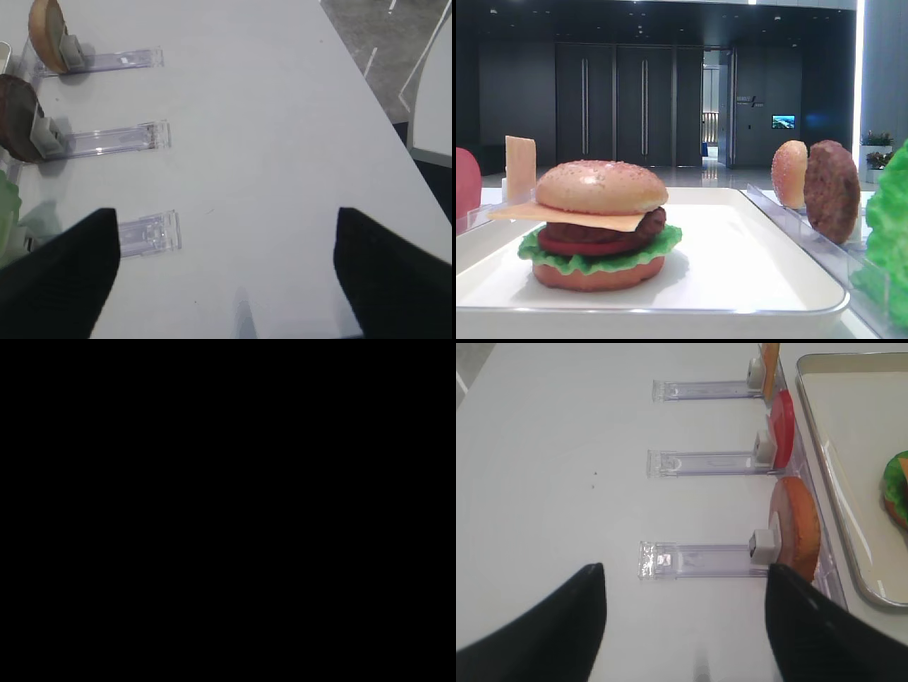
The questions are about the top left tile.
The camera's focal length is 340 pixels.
From the viewpoint of this photo, the spare lettuce leaf at pixel (6, 202) is 30.0 centimeters away.
For the fingers to line up with the spare lettuce leaf at pixel (6, 202), the hand should shift 18.9 centimeters left.
